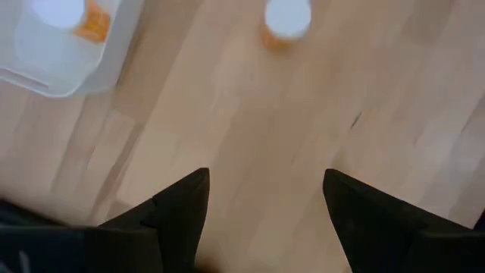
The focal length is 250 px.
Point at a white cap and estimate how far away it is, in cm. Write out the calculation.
Location: (289, 12)
Edge pixels: (265, 19), (310, 19)
Size in the image = 310 - 265 = 45 px
Real size: about 4.7 cm
Distance = focal length * real size / size in the image = 250 * 4.7 / 45 = 26.1 cm
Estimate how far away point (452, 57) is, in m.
0.322
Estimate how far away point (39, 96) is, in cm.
29.8
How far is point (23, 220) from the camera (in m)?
0.299
